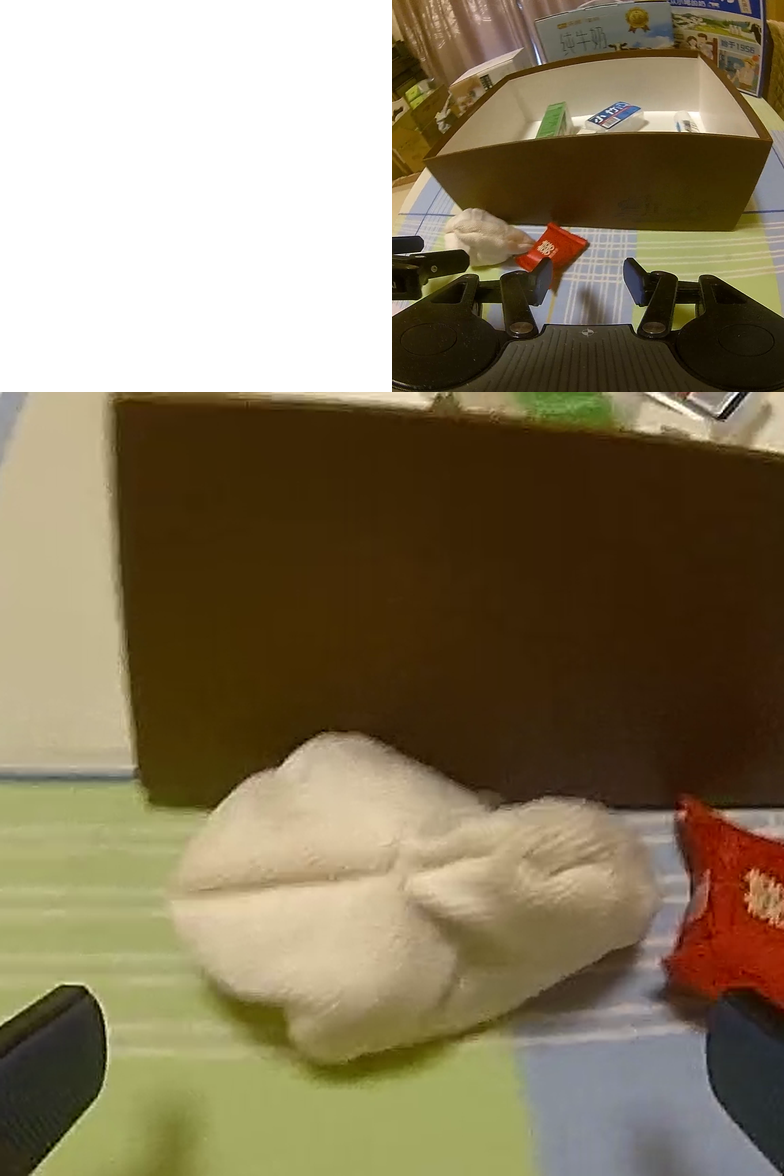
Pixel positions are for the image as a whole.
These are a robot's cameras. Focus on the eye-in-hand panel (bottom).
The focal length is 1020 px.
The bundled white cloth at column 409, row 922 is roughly 74 mm across.
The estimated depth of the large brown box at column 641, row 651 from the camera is 214 mm.
